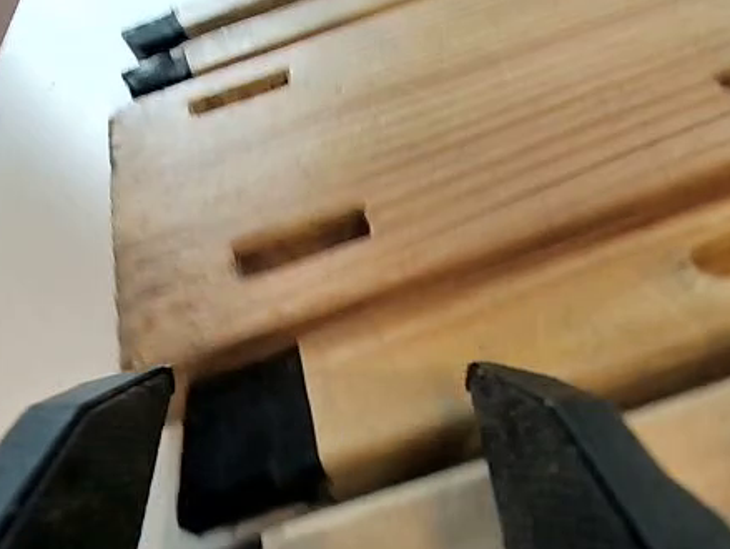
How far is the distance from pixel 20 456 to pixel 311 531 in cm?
4.8

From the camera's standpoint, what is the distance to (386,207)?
0.132 metres

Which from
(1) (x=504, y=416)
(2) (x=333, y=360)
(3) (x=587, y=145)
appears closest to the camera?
(1) (x=504, y=416)

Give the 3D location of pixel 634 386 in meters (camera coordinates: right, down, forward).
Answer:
(0.052, 0.022, 0.099)

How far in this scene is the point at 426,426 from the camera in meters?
0.096

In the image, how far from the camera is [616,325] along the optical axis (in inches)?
4.09

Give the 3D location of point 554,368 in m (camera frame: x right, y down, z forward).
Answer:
(0.037, 0.019, 0.100)

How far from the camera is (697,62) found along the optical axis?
15.1 centimetres

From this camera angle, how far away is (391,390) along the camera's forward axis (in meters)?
0.102

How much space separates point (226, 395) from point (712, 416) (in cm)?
9.5

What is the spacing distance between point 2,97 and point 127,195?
0.177m

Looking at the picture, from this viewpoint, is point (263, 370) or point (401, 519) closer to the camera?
point (401, 519)

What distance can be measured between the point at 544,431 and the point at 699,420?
0.043m

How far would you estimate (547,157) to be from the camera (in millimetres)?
136

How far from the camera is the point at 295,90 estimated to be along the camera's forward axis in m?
0.180

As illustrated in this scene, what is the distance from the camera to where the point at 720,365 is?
3.94 inches

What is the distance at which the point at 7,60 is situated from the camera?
30.3 centimetres

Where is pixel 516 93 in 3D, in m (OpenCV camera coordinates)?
(0.043, -0.051, 0.156)

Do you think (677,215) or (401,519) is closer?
(401,519)

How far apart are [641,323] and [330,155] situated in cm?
9.2

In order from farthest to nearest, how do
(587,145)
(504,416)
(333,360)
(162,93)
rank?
(162,93) > (587,145) > (333,360) > (504,416)

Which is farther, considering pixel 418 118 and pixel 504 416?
pixel 418 118

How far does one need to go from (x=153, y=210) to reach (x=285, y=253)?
0.045m
